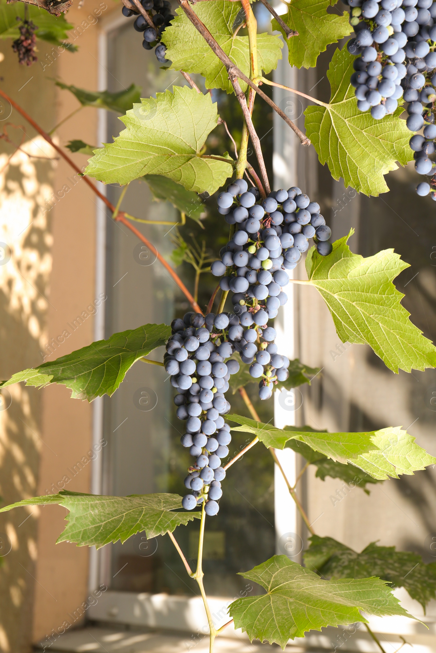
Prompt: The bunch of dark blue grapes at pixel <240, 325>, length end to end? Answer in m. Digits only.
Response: 0.264

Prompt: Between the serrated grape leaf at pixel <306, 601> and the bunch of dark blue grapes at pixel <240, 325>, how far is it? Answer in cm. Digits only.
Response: 23.9

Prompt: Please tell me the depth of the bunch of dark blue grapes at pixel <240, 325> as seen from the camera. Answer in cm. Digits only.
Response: 49.3

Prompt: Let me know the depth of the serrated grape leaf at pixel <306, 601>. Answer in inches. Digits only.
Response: 20.3

